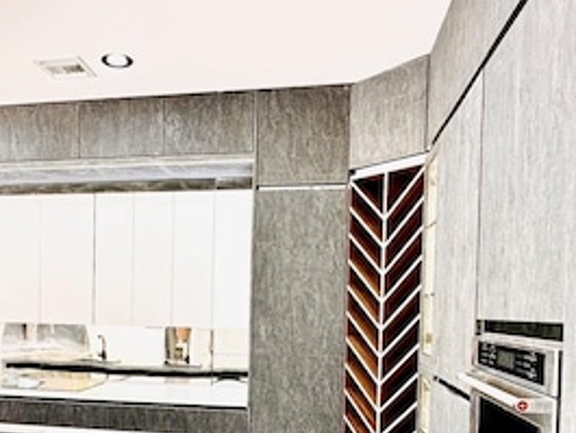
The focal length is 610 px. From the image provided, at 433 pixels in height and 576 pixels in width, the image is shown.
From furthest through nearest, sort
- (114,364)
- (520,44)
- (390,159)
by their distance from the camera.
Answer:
1. (114,364)
2. (390,159)
3. (520,44)

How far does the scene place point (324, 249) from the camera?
3.59 m

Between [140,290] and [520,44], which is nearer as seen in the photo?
[520,44]

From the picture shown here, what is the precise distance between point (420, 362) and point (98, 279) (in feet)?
6.98

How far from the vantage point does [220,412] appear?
3523 millimetres

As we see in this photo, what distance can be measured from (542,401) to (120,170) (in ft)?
10.5

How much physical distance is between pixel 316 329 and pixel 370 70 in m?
1.43

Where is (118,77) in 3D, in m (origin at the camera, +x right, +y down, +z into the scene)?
(-0.98, -0.76, 3.53)

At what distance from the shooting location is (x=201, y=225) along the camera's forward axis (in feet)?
12.7

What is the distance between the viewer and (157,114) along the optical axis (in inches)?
151

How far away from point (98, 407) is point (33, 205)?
1461 mm

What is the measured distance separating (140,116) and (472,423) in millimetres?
2734

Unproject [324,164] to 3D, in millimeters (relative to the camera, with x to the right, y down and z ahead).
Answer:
(186, -266, 3667)

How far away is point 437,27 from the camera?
3002mm

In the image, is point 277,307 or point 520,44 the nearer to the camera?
point 520,44

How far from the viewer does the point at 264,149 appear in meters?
3.73

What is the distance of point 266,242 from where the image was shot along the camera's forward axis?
3637mm

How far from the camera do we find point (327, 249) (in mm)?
3589

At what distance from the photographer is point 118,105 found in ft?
12.7

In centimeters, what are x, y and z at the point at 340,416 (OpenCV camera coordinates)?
(29, 117, 341)

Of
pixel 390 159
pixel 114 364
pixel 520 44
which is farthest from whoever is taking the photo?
pixel 114 364

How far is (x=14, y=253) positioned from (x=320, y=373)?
2.26 metres
